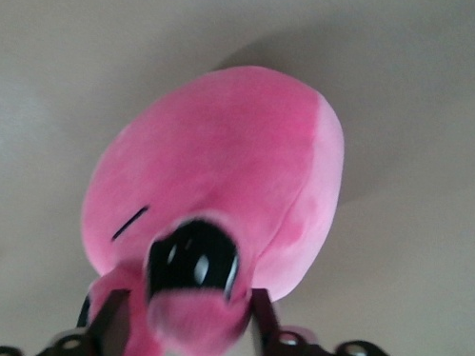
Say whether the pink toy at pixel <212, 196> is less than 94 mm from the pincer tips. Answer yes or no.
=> Yes
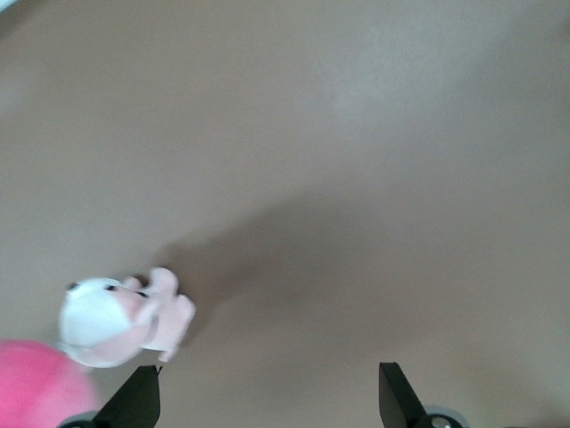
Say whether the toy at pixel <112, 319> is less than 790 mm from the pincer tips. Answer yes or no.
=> Yes
